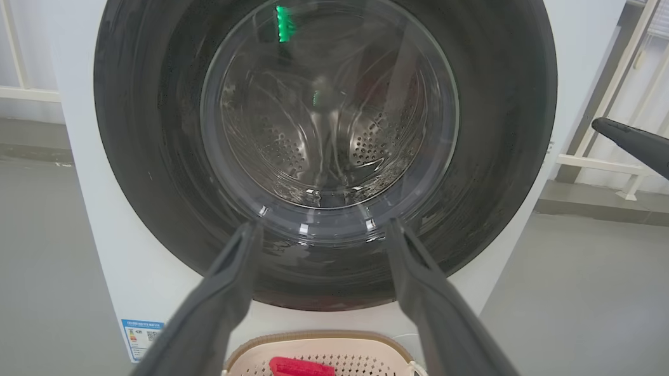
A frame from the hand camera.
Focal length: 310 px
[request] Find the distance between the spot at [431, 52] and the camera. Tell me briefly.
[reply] It's 33.9 cm away.
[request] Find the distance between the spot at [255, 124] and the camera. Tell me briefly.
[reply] It's 40.6 cm away.
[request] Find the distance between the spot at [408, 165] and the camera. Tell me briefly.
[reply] It's 42.5 cm away.
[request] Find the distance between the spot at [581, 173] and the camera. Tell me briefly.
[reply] It's 167.7 cm away.
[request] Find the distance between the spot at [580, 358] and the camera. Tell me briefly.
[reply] It's 71.9 cm away.
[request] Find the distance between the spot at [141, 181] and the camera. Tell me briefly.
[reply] It's 35.6 cm away.
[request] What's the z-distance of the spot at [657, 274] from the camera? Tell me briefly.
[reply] That's 109.5 cm.
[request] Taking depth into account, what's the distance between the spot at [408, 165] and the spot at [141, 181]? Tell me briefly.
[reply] About 33.5 cm.
